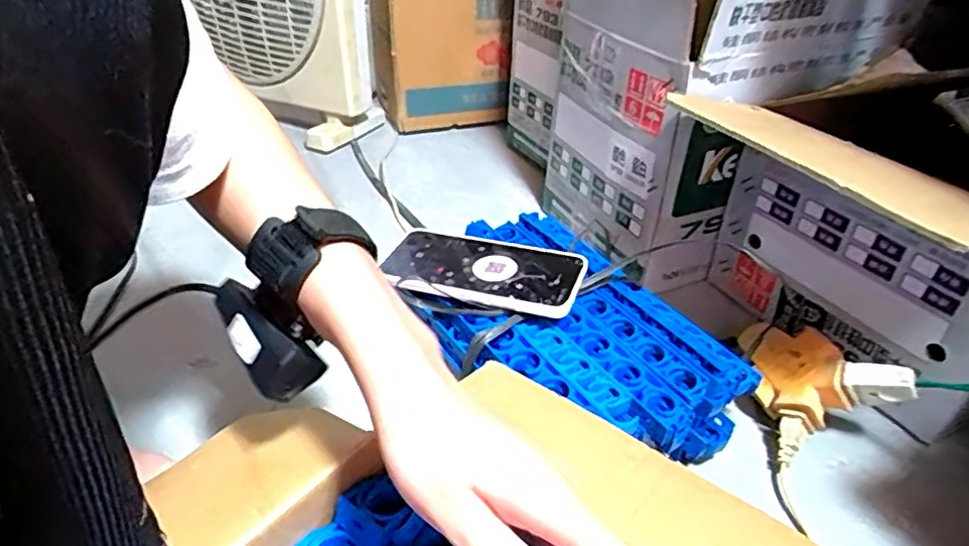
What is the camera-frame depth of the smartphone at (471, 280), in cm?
48.2
